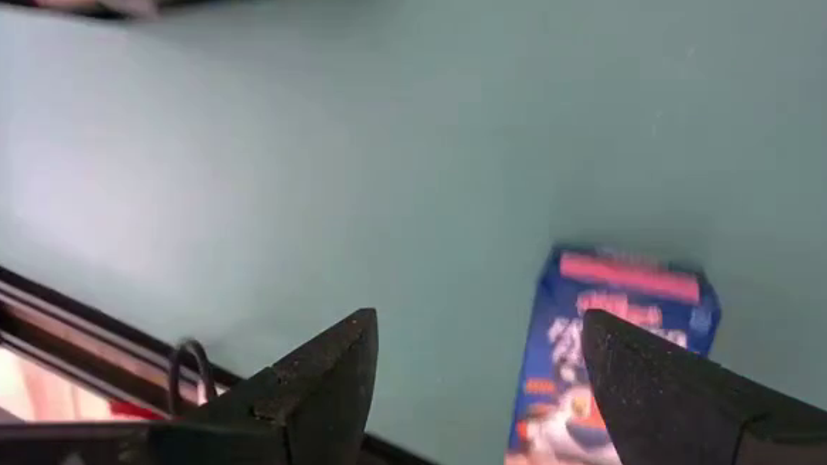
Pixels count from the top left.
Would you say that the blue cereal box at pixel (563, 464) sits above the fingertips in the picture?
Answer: no
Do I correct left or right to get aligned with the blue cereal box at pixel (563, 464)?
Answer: right
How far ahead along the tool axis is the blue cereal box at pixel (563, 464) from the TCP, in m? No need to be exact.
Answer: 0.07m
